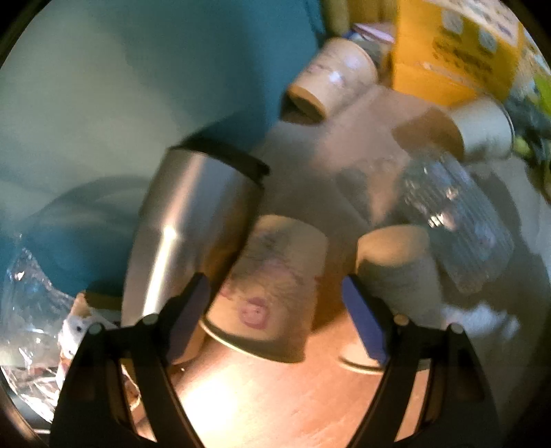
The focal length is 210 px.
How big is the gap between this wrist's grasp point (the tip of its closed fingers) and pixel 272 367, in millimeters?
82

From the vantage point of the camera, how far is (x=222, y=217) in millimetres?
125

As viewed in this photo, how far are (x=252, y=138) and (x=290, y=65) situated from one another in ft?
0.301

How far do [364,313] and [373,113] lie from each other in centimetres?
20.6

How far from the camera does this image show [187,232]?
11.5 centimetres

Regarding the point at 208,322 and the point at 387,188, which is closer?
the point at 208,322

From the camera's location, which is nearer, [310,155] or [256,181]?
[256,181]

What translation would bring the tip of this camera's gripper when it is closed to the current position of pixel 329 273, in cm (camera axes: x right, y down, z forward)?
(4.4, 0.3, 2.7)

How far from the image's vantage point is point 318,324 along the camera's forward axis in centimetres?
14.6

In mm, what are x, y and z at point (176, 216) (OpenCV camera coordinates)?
(-57, -4, 114)

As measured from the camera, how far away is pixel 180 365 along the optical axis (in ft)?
0.520

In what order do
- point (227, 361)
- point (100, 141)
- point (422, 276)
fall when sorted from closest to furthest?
point (422, 276)
point (100, 141)
point (227, 361)

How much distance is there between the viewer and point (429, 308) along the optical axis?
76 mm

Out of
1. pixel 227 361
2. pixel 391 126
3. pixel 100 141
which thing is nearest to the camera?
pixel 100 141

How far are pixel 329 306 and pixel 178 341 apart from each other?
0.381ft

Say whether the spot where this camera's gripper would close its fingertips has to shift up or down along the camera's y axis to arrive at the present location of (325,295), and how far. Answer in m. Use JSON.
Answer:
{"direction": "down", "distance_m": 0.020}

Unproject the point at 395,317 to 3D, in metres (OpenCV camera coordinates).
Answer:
(0.049, 0.037, 0.069)

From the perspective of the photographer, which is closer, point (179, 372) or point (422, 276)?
point (422, 276)

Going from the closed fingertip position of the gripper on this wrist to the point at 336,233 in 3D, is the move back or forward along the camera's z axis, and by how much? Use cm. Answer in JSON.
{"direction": "forward", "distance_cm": 3.5}

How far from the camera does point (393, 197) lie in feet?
0.527

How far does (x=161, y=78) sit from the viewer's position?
0.107 metres

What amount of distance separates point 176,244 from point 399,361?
0.121 m

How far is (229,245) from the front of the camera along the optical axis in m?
0.135

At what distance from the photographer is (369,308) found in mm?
76

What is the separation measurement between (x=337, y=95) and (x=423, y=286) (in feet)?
0.574

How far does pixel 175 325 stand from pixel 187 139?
15.0 cm

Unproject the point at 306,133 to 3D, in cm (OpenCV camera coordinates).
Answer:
(3.4, -9.4, 20.3)
